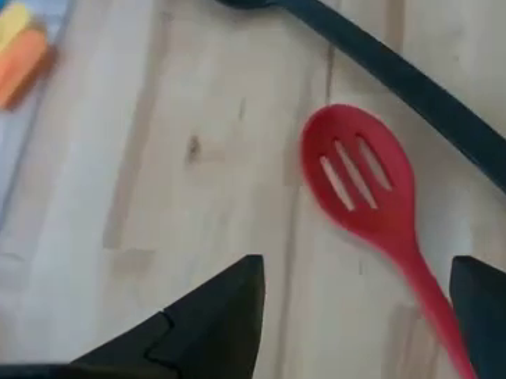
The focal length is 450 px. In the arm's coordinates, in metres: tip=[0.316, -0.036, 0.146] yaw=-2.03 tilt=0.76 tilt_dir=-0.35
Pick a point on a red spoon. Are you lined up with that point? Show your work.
Red spoon: at (359, 183)
Spot straight below the gripper: (366, 334)
Gap right in the picture: about -0.001 m
Gap up in the picture: about 0.083 m
Picture right, in the arm's axes = (cos(yaw), sin(yaw)) = (cos(-2.03), sin(-2.03)) = (-0.443, -0.896)
Picture up, in the arm's axes = (-sin(yaw), cos(yaw)) = (0.896, -0.443)
Move = gap right * picture right + gap up * picture up = -0.001 * (-0.443, -0.896) + 0.083 * (0.896, -0.443) = (0.075, -0.036) m
Target = tip + move = (0.316, -0.036) + (0.075, -0.036) = (0.391, -0.072) m
Length of the move = sqrt(0.075^2 + (-0.036)^2) = 0.083 m
Lined up (within 0.02 m)? 0.083 >= 0.02, so no
